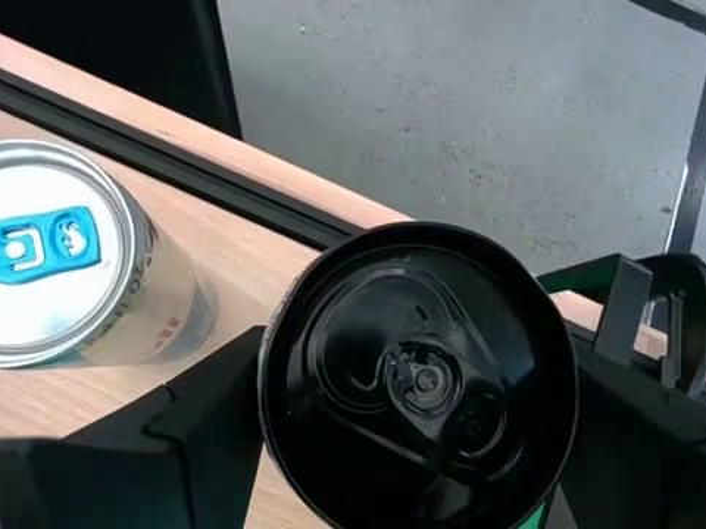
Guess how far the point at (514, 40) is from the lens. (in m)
1.336 meters.

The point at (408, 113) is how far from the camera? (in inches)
48.6 inches.

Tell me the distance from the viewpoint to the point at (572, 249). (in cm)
121.5 centimeters.

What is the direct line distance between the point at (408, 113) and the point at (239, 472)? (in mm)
1236 millimeters.

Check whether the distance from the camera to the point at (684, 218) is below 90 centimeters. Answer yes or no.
No.

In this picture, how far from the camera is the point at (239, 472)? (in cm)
8.3 centimeters.

